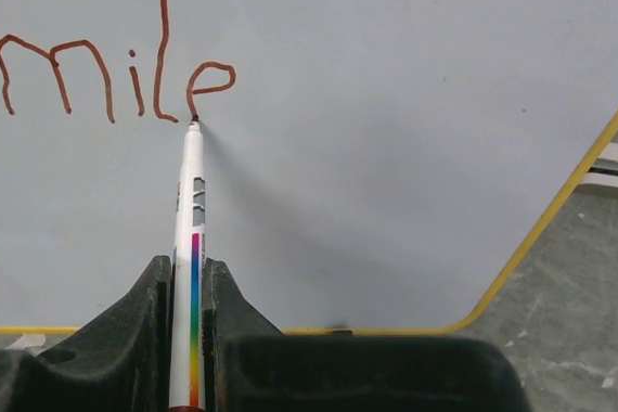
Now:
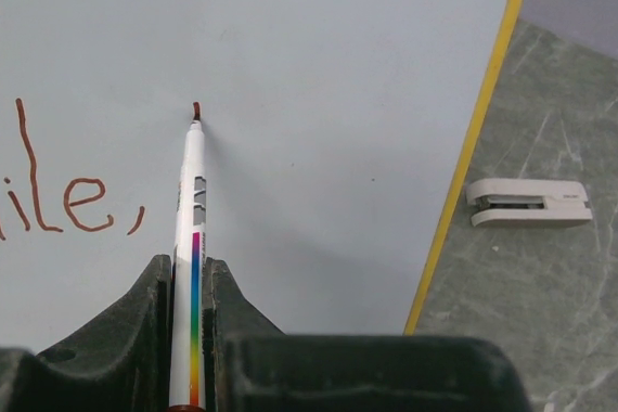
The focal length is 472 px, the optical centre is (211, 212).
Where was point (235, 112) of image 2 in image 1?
[404, 5]
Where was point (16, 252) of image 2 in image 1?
[124, 139]
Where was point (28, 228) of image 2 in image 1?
[142, 113]
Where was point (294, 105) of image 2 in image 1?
[471, 7]
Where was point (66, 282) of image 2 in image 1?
[167, 180]
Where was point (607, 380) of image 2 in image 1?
out of view
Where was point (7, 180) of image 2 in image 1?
[131, 53]
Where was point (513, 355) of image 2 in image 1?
[580, 325]
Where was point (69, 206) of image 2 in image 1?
[192, 94]
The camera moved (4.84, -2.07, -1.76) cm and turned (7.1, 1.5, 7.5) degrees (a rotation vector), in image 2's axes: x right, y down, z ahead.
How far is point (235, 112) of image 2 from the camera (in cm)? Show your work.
In image 1: (404, 5)
Lens distortion: small
With the camera's turn undone = (404, 5) rotated by (-7.1, -1.5, -7.5) degrees = (358, 52)
Shift in x = 358 − 235 = 123 px
Pixels from centre = 358 − 211 = 147 px
Depth = (focal length × move right − pixels from centre × move ahead) / shift = (472 × 4.84 − 147 × (-1.76)) / 123 = (2284.48 − (-258.72)) / 123 = 2543.2 / 123 = 20.7 cm
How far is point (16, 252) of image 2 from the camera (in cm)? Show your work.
In image 1: (124, 139)
Lens distortion: small
With the camera's turn undone = (124, 139) rotated by (-7.1, -1.5, -7.5) degrees = (107, 210)
Shift in x = 107 − 16 = 91 px
Pixels from centre = 107 − 211 = -104 px
Depth = (focal length × move right − pixels from centre × move ahead) / shift = (472 × 4.84 − (-104) × (-1.76)) / 91 = (2284.48 − 183.04) / 91 = 2101.44 / 91 = 23.1 cm
